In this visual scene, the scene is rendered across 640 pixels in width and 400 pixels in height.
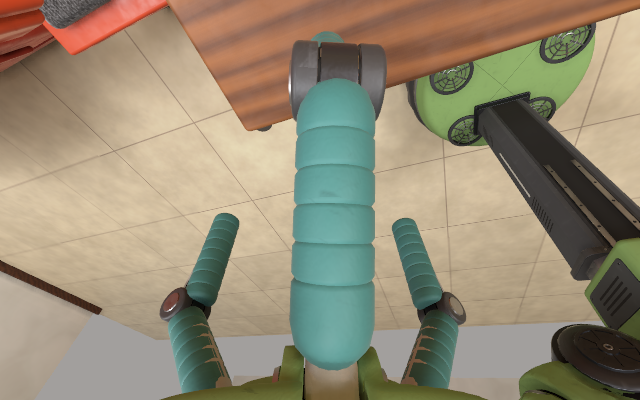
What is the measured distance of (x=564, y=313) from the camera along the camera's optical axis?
253.7 cm

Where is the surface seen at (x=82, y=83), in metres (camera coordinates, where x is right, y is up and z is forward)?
(-1.156, 0.567, 1.277)

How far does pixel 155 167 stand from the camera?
1.63m

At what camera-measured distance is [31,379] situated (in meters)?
2.78

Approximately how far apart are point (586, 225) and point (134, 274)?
3.34 metres

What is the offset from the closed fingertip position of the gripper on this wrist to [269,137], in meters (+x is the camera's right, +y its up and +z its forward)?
(-0.270, 0.326, 1.277)

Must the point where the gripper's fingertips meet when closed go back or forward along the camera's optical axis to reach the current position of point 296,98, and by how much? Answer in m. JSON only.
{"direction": "back", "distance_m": 0.087}

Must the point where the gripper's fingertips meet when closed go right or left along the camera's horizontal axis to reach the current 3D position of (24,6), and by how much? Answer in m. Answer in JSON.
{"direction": "left", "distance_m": 0.277}

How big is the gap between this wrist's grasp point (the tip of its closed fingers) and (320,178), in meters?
0.09

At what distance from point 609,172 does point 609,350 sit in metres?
1.67

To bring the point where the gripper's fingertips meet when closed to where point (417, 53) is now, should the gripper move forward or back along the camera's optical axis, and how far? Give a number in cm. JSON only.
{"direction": "forward", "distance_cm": 28.3}

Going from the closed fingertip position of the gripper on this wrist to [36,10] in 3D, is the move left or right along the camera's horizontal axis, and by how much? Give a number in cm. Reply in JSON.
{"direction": "left", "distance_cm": 28.6}

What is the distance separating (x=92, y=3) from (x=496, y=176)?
1.76 m

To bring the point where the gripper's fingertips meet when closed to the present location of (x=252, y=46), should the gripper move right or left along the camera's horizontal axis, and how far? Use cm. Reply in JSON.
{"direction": "left", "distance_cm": 10.9}

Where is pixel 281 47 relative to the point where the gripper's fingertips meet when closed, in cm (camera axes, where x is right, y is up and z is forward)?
(-6.2, 23.7, 29.3)

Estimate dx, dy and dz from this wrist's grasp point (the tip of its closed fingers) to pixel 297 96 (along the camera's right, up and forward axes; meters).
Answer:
(-0.003, 0.008, -0.087)

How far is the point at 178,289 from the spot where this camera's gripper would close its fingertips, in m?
0.08

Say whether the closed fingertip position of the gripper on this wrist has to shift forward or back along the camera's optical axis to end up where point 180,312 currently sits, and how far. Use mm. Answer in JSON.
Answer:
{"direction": "back", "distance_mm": 26}

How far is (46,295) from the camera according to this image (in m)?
3.02

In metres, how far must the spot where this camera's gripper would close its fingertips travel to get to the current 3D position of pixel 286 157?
1.39
